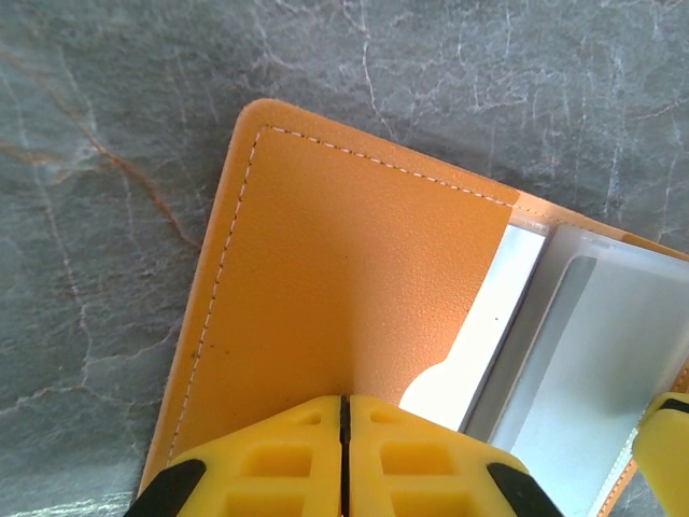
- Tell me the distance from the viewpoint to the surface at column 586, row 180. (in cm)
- 10.2 centimeters
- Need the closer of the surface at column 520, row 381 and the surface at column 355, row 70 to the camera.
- The surface at column 355, row 70
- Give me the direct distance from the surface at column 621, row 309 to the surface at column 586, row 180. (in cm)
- 3.3 centimeters
